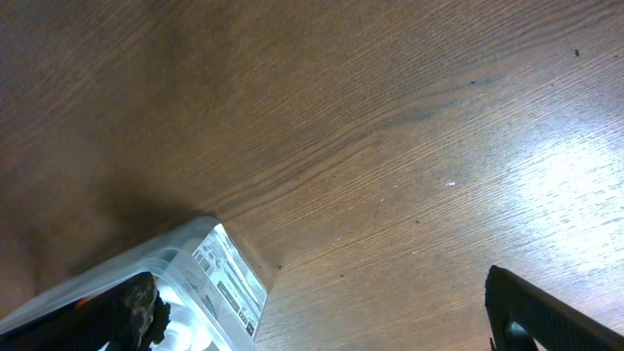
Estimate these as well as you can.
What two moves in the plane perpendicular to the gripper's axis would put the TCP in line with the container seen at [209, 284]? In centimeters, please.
Go 7.9cm to the left and 11.0cm down.
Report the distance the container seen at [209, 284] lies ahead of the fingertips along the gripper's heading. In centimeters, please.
11.7cm in the pointing direction.
